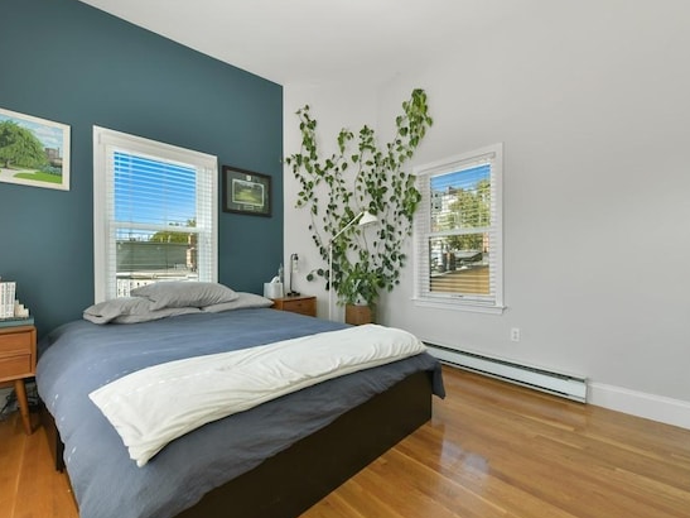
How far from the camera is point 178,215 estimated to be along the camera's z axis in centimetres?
323

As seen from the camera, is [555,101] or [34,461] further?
[555,101]

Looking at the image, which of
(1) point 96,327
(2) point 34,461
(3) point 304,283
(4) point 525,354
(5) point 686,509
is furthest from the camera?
(3) point 304,283

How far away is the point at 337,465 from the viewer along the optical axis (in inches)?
58.6

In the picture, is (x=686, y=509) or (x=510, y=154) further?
(x=510, y=154)

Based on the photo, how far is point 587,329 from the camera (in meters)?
2.29

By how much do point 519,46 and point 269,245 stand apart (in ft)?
10.1

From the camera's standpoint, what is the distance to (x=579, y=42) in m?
2.32

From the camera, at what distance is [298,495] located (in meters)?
1.33

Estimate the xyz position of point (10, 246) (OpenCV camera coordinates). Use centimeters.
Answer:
(-233, -8, 241)

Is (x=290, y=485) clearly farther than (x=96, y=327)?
No

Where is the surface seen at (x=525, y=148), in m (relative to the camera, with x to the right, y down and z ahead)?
(1.49, -0.91, 2.62)

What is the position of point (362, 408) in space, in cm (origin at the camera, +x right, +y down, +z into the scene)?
(9, 74, 162)

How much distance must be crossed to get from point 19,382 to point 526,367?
3.46 m

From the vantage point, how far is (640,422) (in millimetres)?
1977

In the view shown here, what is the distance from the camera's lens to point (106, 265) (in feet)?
9.21

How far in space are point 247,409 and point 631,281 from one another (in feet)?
8.16

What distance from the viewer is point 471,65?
118 inches

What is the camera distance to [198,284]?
9.46 ft

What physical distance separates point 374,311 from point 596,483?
2468 millimetres

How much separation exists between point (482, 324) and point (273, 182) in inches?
108

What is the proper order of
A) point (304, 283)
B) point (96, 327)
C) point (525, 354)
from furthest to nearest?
point (304, 283) → point (525, 354) → point (96, 327)

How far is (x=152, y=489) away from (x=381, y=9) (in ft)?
10.9
